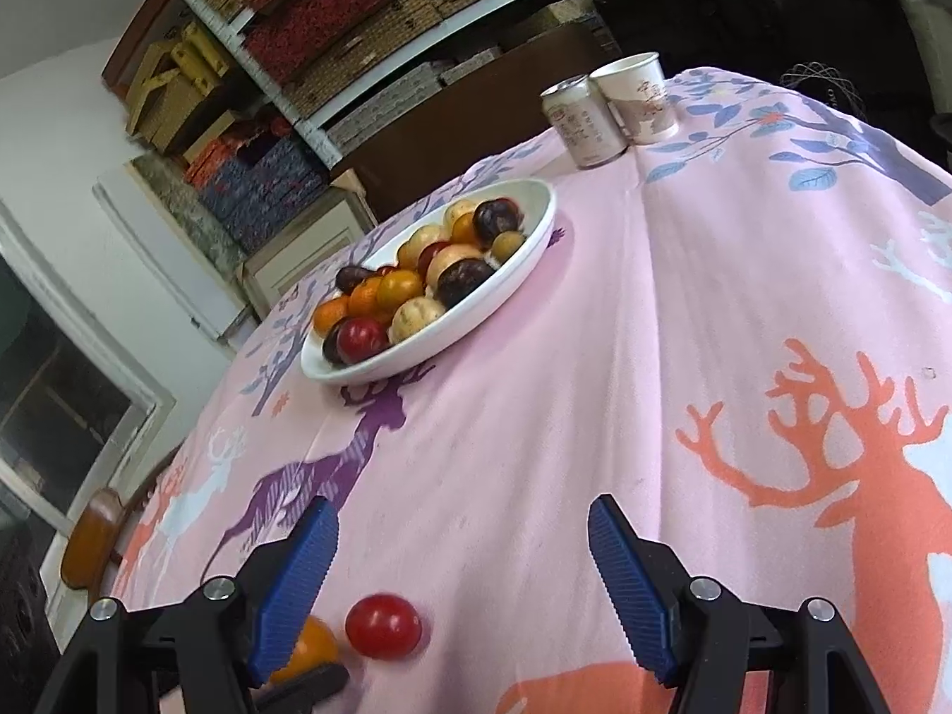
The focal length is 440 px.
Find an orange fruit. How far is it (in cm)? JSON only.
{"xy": [330, 312], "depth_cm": 36.9}
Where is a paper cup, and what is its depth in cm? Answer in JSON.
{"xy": [632, 82], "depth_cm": 30.3}
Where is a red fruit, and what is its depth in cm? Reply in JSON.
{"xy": [362, 337], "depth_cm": 30.5}
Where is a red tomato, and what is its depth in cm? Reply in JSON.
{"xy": [382, 626], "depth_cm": 14.3}
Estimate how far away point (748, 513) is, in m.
0.11
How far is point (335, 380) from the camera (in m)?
0.29
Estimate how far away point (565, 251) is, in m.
0.30
